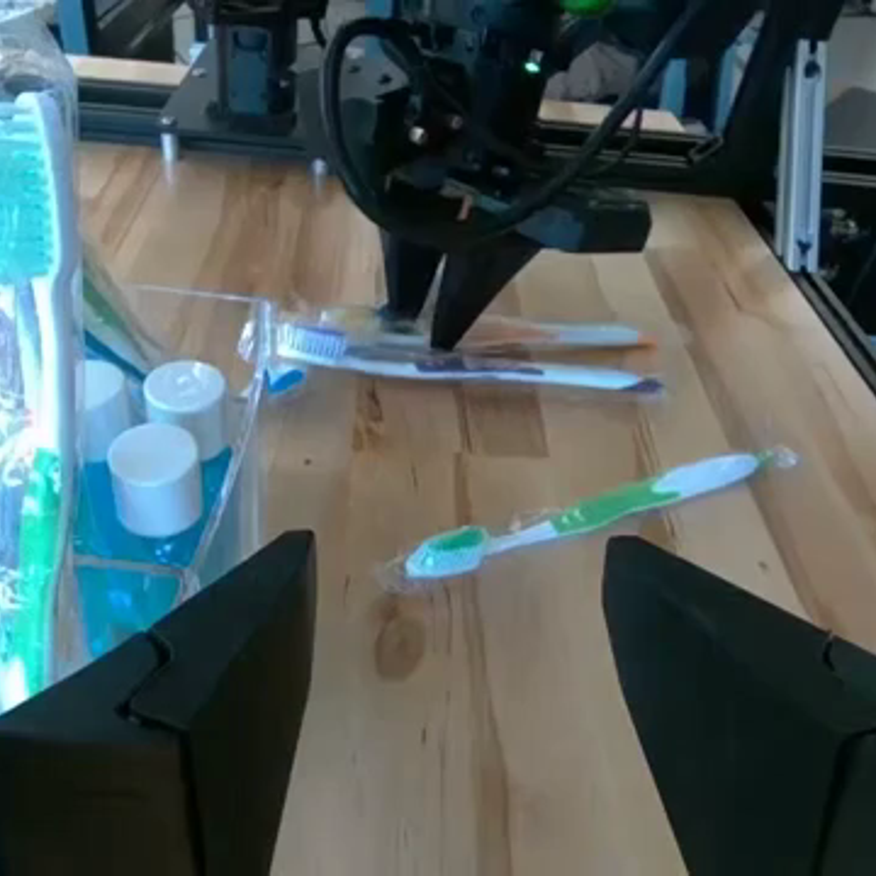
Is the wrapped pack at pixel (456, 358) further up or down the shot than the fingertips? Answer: Up.
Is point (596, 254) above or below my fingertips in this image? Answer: Above.
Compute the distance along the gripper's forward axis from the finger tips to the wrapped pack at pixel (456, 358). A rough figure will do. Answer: About 11 inches.
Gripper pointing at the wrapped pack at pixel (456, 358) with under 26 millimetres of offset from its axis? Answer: no
